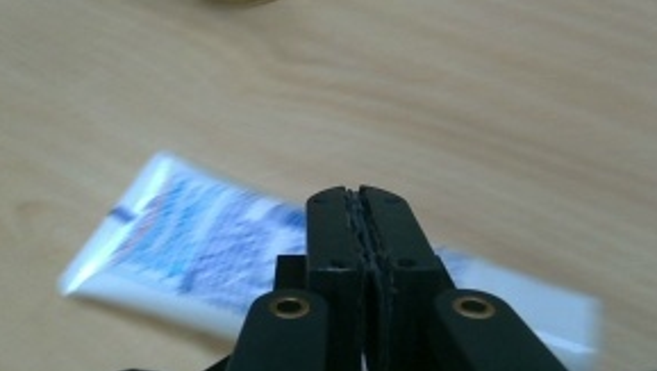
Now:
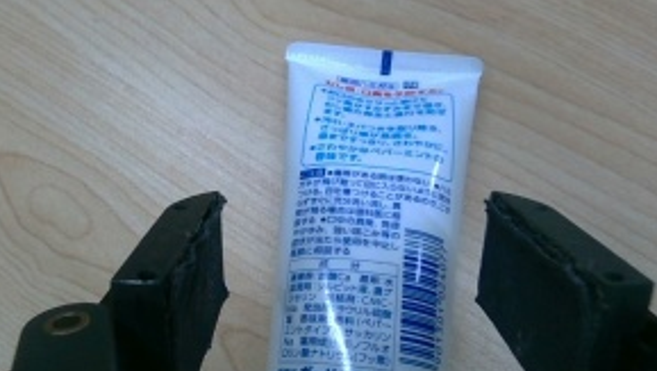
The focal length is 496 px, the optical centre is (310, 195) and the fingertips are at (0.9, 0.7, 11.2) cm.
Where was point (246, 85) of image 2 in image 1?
[230, 140]
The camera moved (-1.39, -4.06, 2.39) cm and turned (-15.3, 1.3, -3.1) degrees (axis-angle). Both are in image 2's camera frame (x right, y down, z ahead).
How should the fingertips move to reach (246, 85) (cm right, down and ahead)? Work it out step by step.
Same point in image 1: (230, 140)
Lens distortion: small
With the camera's turn undone = (230, 140) rotated by (15.3, -1.3, 3.1) degrees = (219, -7)
Shift in y = -7 - 85 = -92 px
Pixels from centre = -7 - 195 = -202 px
Depth = (focal length × move down - pixels from centre × move ahead) / shift = (496 × (-4.06) - (-202) × 2.39) / (-92) = (-2013.76 - (-482.78)) / (-92) = -1530.98 / (-92) = 16.6 cm
Right of the camera = (x - centre x) × depth / focal length = (246 - 310) × 16.6 / 496 = -2.1 cm
Down from the camera = (y - centre y) × depth / focal length = (85 - 195) × 16.6 / 496 = -3.7 cm
Offset = (right, down, depth) - fingertips = (-2.1, -3.7, 16.6) - (0.9, 0.7, 11.2) = (-3.0, -4.4, 5.4) cm
If I closed now, would that point be between the fingertips? no
